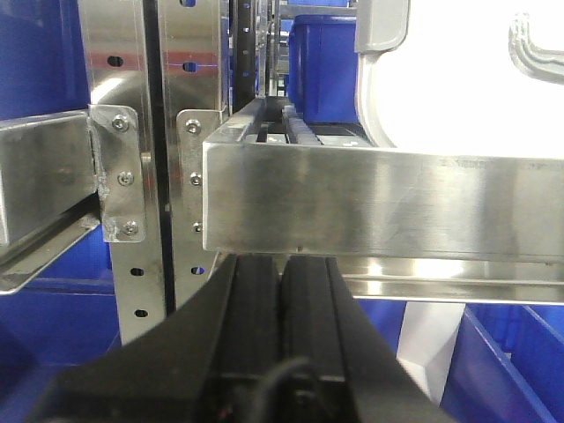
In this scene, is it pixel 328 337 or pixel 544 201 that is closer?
pixel 328 337

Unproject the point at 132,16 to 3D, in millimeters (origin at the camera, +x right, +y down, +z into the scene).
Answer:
(-103, -131, 325)

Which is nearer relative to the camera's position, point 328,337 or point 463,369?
point 328,337

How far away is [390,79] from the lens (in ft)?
0.991

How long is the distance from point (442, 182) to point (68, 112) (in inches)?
10.81

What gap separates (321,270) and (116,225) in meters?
0.330

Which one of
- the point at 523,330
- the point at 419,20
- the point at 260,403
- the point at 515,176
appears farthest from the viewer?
the point at 523,330

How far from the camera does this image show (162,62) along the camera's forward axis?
340mm

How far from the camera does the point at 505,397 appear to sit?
2.462 feet

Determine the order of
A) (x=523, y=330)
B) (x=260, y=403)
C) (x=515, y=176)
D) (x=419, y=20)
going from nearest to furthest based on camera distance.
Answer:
1. (x=260, y=403)
2. (x=515, y=176)
3. (x=419, y=20)
4. (x=523, y=330)

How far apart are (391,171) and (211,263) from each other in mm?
220

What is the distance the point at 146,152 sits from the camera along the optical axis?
0.371 meters

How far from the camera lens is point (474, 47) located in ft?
0.999

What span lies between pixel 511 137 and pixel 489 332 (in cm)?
69.4

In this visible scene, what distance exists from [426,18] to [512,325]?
30.04 inches

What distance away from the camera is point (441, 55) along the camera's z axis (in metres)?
0.304

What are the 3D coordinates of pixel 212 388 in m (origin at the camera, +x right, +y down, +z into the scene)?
(-0.009, 0.028, 0.064)

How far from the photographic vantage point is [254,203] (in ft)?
0.841

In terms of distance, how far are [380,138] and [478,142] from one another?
2.92 inches

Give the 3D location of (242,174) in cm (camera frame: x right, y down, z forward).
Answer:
(-1.7, -1.1, 25.2)

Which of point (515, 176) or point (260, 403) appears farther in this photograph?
point (515, 176)

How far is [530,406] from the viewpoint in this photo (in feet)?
2.197

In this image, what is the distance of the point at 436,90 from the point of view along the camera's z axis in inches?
12.07
